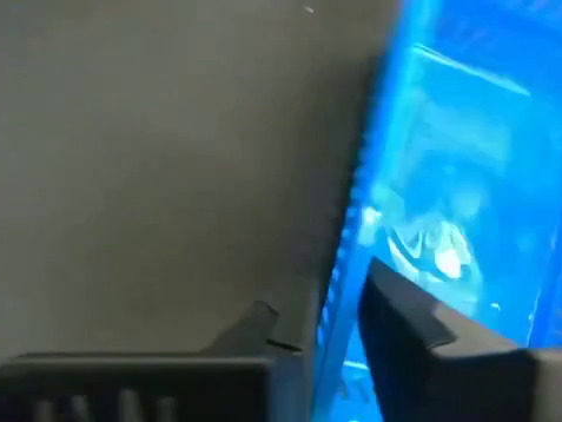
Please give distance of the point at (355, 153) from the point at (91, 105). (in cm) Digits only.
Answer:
9.7
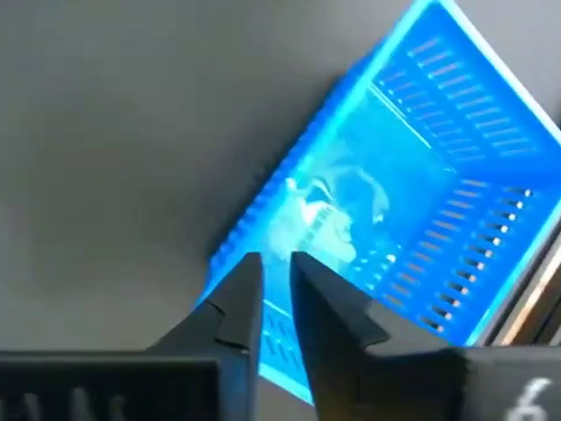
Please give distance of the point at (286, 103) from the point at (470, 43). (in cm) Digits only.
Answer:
8.2
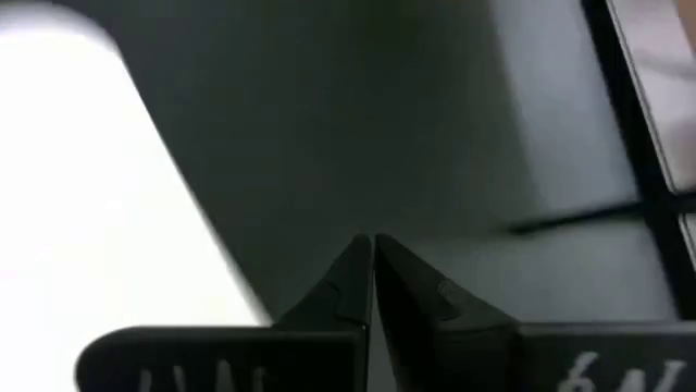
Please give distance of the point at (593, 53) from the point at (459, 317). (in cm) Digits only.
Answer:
45.8
